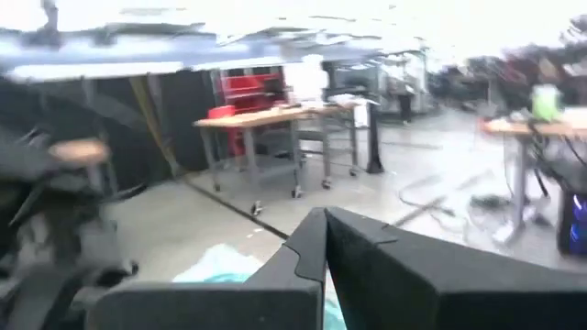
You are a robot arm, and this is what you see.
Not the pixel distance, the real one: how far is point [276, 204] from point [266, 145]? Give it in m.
0.90
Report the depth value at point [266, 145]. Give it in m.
3.89
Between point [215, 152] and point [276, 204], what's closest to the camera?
point [276, 204]
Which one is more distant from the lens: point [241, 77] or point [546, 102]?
point [241, 77]
